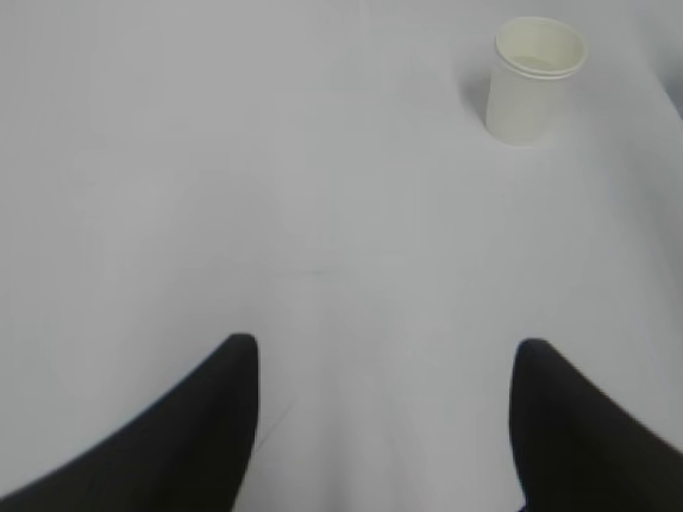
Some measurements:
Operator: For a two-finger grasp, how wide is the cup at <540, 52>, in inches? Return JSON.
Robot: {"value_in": 2.3}
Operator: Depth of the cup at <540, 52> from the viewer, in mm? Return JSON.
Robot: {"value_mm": 481}
